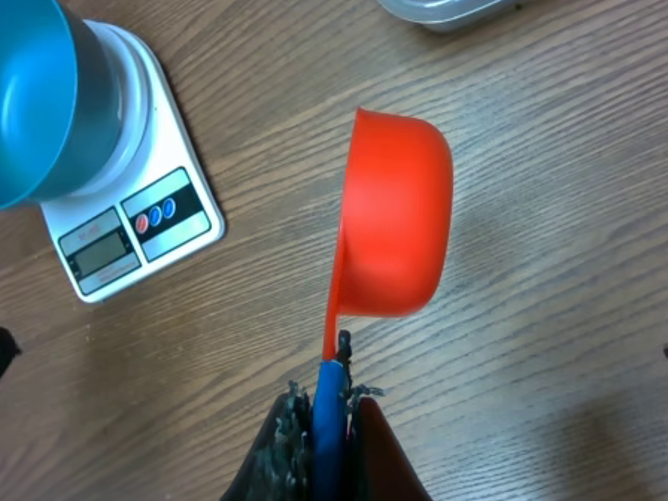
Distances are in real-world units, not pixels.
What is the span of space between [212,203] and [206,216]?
0.037 ft

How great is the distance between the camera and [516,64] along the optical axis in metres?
0.321

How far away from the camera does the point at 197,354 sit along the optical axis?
15.80 inches

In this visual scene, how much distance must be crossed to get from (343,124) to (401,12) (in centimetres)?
9.8

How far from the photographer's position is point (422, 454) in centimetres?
34.4

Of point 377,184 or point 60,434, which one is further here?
point 60,434

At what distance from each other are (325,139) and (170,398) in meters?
0.250

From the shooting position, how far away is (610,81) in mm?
303

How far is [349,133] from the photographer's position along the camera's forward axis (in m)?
0.359

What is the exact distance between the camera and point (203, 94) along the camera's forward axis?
15.65 inches

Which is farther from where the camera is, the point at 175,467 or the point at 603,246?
the point at 175,467

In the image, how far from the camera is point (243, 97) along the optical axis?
386 millimetres

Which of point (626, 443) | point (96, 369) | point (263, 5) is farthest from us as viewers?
point (96, 369)

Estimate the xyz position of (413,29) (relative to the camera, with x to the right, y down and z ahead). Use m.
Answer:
(0.057, -0.159, 0.343)

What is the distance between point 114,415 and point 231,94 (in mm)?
295

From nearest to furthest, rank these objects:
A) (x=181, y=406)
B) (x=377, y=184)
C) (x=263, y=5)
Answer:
(x=377, y=184) → (x=263, y=5) → (x=181, y=406)

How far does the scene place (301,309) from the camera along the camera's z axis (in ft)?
1.220

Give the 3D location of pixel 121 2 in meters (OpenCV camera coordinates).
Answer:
(-0.187, -0.219, 0.424)

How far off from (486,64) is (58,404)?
46.3 cm

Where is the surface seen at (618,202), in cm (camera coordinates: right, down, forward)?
(18.0, -3.1, 30.3)

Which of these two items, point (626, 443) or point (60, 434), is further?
point (60, 434)

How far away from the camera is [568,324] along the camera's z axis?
1.026 feet

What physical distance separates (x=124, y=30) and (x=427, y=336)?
340mm
